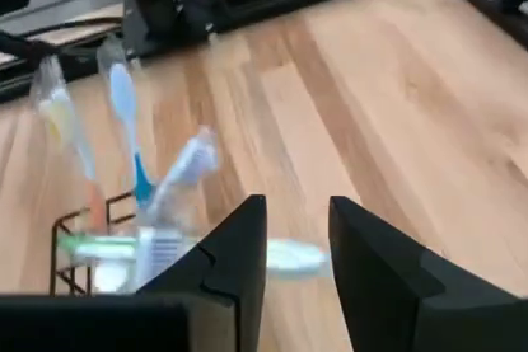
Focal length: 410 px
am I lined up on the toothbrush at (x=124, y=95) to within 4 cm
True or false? false
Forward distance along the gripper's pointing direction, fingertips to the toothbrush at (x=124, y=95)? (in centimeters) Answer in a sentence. Moving straight along its axis, the tool tip reaches the level of the toothbrush at (x=124, y=95) after 13.0 cm.
